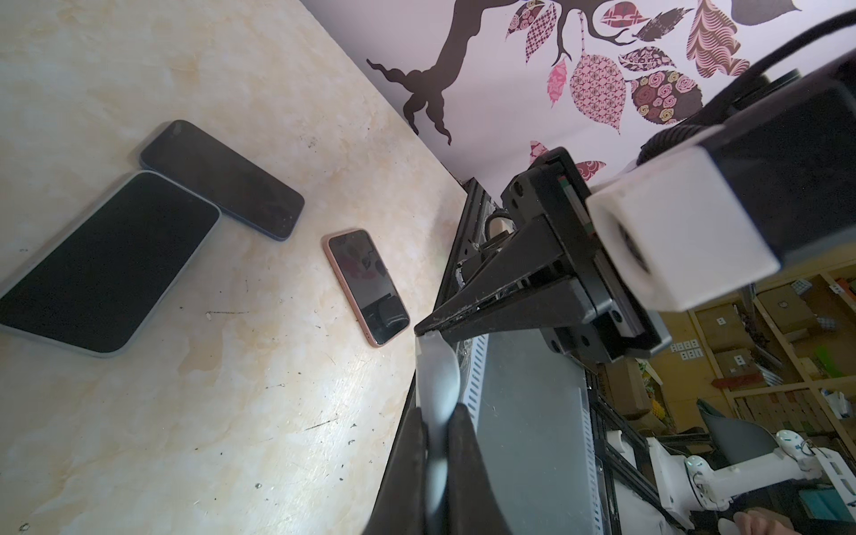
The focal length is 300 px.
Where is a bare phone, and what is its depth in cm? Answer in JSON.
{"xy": [364, 277], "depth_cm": 40.5}
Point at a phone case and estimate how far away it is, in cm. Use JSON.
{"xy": [325, 240], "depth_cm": 39.8}
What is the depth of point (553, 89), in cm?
64.0
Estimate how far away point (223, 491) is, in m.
0.24
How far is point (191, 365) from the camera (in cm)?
25.4
